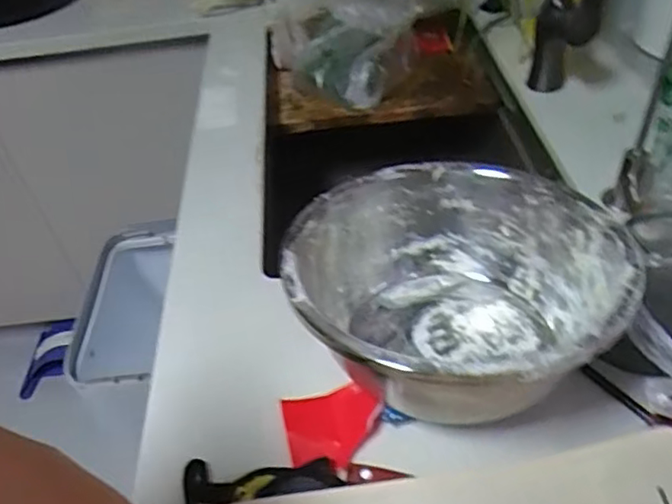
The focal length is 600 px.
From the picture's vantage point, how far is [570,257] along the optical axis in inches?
19.74

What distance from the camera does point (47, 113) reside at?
48.67 inches

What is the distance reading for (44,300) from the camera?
1771mm

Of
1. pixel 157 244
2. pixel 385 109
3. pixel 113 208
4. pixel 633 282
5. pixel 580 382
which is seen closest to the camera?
pixel 633 282

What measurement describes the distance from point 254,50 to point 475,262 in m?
0.65

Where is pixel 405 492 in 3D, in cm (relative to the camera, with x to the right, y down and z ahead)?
(4.7, 16.4, 40.9)

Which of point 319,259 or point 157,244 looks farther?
point 157,244

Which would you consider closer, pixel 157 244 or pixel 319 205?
pixel 319 205

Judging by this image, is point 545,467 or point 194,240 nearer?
point 545,467

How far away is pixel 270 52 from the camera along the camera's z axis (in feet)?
3.35

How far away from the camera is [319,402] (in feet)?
1.60

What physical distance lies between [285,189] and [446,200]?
1.390 ft

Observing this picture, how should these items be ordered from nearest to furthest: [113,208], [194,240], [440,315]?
[440,315], [194,240], [113,208]

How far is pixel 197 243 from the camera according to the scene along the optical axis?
627mm

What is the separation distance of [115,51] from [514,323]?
940 millimetres

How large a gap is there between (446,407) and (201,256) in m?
0.31

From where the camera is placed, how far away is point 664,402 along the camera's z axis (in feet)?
1.29

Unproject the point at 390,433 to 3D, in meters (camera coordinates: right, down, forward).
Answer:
(0.042, 0.140, 0.464)

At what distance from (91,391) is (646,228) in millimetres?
553

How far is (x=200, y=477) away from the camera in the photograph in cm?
44.8

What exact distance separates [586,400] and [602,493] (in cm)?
8.2

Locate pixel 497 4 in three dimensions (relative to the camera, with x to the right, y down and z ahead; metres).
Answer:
(0.274, -0.419, 1.018)

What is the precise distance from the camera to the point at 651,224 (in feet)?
1.66
